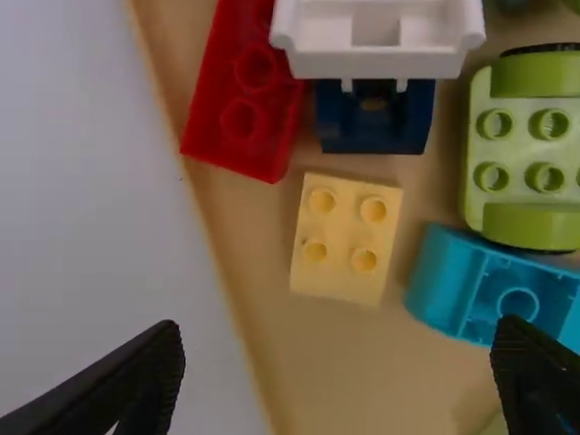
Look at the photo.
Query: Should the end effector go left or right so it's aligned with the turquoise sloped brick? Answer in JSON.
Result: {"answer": "right"}
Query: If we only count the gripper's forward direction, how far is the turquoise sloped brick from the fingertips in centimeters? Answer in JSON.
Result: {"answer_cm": 2.7}
